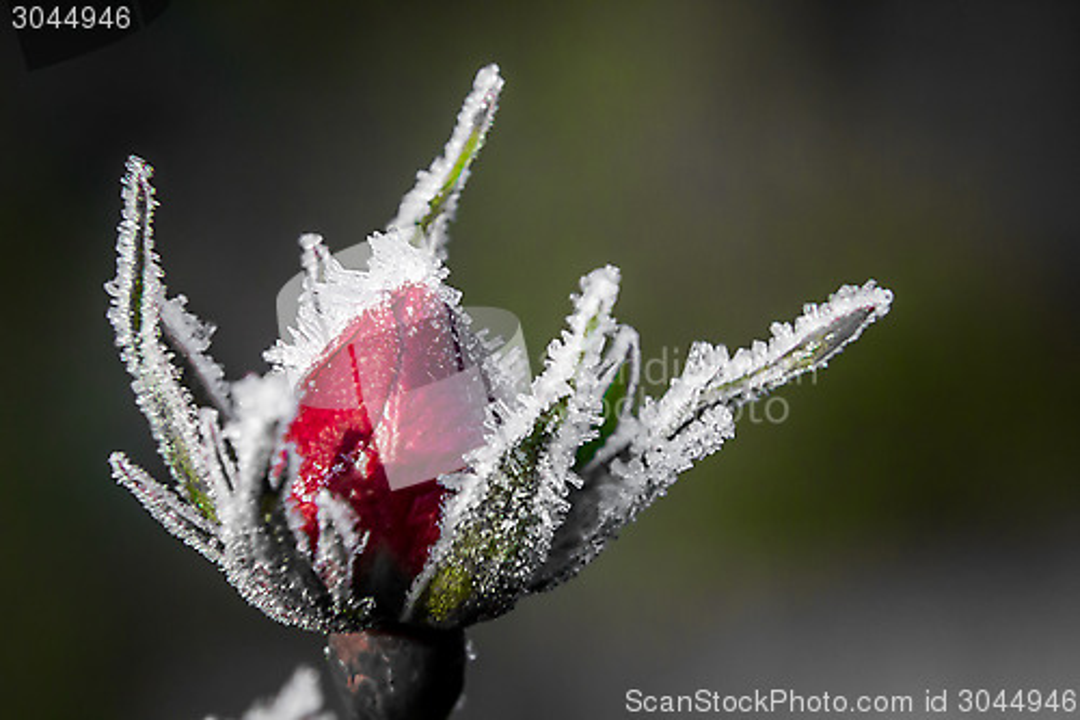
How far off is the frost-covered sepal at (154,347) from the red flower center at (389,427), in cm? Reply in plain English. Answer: The actual distance between the red flower center at (389,427) and the frost-covered sepal at (154,347) is close to 1.5 cm.
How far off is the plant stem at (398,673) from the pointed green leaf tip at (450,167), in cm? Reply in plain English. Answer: The actual distance between the pointed green leaf tip at (450,167) and the plant stem at (398,673) is close to 3.3 cm.
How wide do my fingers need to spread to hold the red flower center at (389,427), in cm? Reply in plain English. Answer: A gripper closing on the red flower center at (389,427) needs an opening of about 1.1 cm.
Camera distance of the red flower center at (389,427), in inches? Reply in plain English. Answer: Looking through the camera, the red flower center at (389,427) is about 3.7 in away.
